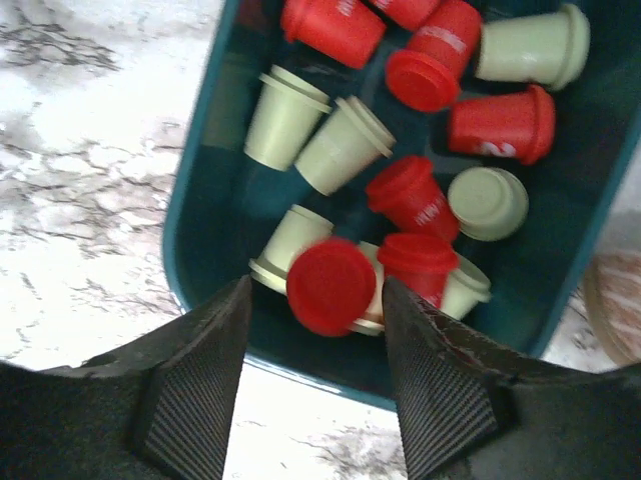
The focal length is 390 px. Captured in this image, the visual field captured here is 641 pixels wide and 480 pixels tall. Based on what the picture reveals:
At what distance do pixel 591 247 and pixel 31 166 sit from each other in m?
0.285

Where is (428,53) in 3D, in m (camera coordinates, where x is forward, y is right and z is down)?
(0.174, 0.047, -0.084)

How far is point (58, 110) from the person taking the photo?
0.218m

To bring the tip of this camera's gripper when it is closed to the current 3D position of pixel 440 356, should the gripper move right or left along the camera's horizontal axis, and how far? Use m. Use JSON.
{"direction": "right", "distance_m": 0.029}

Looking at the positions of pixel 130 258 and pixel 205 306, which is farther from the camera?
pixel 130 258

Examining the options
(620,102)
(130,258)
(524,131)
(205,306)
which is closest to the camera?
(205,306)

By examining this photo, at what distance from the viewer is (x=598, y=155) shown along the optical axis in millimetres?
157

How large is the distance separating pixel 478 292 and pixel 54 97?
0.249 metres

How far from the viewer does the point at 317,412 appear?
23.7 centimetres

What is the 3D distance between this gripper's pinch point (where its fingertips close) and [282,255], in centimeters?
4.7

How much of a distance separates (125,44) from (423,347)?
22.2 cm

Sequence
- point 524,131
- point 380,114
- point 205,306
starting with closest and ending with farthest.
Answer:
1. point 205,306
2. point 524,131
3. point 380,114

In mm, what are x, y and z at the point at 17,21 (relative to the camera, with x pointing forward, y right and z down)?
(213, -166, -120)

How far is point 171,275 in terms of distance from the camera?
15.9cm

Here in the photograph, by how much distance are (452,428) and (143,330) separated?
210 millimetres

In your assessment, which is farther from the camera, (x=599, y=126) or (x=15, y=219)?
(x=15, y=219)

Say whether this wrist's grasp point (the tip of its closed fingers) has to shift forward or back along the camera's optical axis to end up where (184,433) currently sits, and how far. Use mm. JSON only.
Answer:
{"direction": "back", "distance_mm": 71}

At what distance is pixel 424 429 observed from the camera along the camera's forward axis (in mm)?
91

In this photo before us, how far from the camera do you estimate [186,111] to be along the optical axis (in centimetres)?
21.6

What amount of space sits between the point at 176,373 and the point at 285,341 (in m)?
0.110

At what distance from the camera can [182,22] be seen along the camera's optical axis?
0.209 m

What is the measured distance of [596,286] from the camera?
0.193 m

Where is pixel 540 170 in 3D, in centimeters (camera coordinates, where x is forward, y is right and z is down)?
(19.2, 10.7, -3.5)

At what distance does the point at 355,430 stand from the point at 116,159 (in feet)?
0.695

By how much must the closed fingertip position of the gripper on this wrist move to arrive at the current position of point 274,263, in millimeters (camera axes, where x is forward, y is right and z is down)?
(43, -18, -8)

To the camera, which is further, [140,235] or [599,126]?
[140,235]

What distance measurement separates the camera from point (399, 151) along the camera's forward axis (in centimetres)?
21.1
